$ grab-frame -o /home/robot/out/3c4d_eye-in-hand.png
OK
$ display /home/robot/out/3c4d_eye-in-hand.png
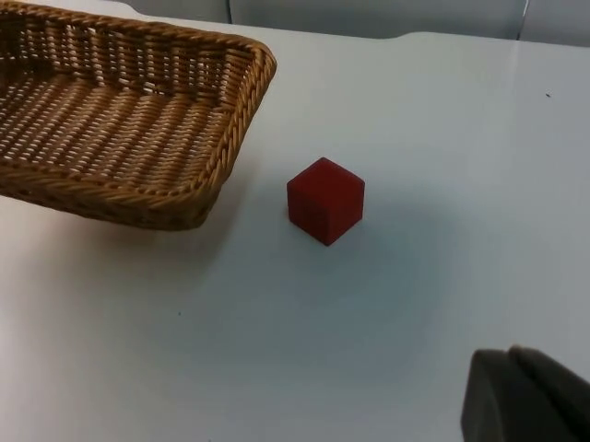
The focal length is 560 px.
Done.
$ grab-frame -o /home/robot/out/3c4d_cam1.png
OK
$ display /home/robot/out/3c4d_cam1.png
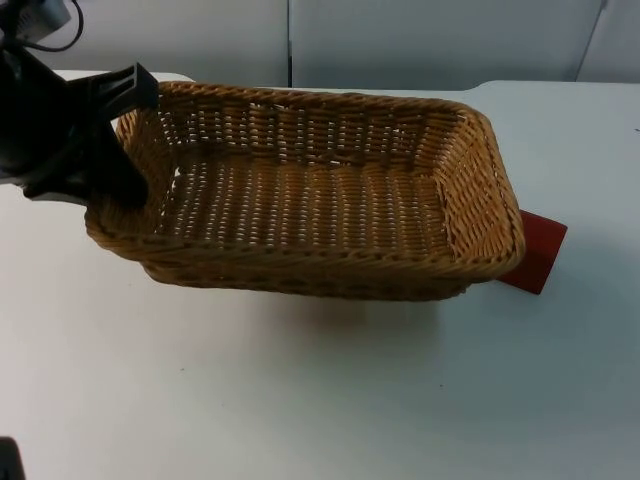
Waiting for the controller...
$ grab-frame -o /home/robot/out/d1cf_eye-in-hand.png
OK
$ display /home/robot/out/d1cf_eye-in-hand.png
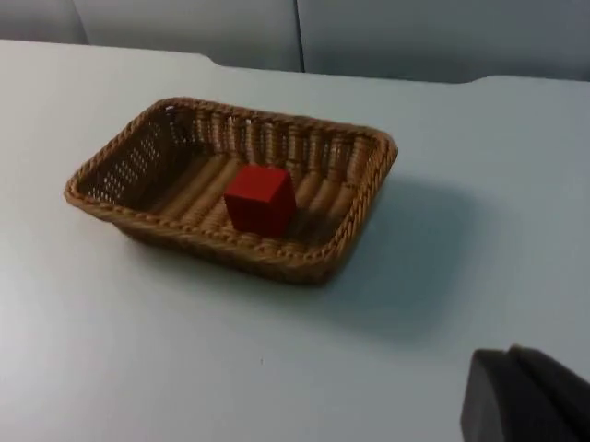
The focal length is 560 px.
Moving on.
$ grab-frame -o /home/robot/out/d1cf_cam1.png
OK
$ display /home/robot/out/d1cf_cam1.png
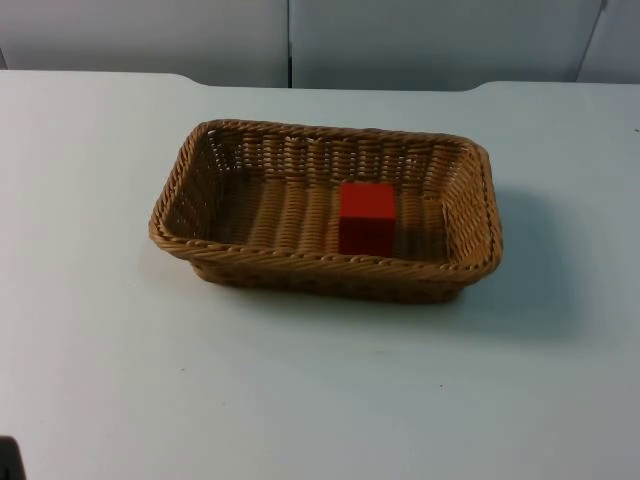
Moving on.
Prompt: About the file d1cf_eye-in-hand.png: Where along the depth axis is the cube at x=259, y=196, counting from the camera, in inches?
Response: 20.7

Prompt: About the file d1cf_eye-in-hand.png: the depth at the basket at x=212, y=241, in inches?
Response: 19.3

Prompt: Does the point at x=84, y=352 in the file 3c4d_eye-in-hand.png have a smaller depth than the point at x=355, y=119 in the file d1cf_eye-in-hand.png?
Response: Yep

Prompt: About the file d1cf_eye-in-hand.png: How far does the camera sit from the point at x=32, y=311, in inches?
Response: 21.1

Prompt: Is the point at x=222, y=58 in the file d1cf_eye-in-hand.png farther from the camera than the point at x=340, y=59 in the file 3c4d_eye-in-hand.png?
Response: Yep

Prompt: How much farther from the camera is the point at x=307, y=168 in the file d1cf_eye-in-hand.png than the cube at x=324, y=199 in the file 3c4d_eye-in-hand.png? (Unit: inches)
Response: 5.4

